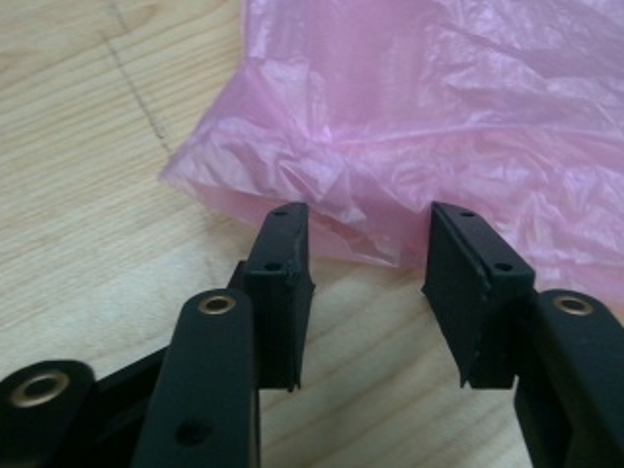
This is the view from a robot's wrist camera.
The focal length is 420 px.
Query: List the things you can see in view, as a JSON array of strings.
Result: ["pink plastic bag", "black gripper fingers", "wood-grain surface"]
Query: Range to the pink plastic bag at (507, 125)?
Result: 12.4 cm, roughly.
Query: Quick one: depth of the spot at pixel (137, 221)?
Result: 12.3 cm or so.
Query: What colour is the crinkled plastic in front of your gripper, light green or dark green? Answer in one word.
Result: Pink
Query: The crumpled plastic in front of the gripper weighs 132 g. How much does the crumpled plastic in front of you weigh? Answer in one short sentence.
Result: It weighs 132 g.
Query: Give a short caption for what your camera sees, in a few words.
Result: Open gripper facing crinkled plastic
